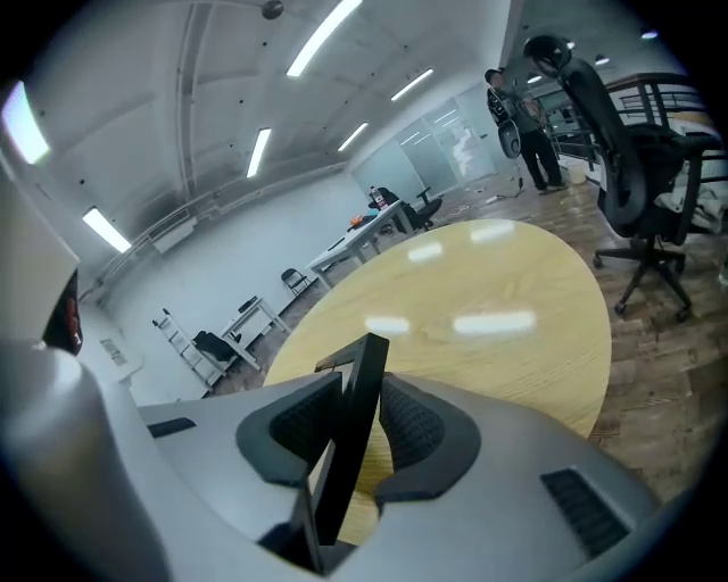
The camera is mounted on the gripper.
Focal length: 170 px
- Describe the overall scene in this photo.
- A gripper is held over a round table in a large room with pale walls and a curved ceiling fitted with bright strip lights. Other furniture stands around the room, and a person is standing in the background.
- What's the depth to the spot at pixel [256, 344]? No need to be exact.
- ~3.4 meters
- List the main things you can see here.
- Gripper, round table, white tables, office chairs, folding chair, ladder, person, ceiling lights
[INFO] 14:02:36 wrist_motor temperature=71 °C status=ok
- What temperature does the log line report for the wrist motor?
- The log line reports a wrist motor temperature of 71 °C.
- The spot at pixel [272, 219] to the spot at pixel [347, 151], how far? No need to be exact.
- ~3.8 meters
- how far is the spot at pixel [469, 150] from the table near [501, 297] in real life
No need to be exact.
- ~5.9 meters
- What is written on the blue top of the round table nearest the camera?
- The round table's top isn't blue; it is a yellowish wood colour, and no writing is visible on it.
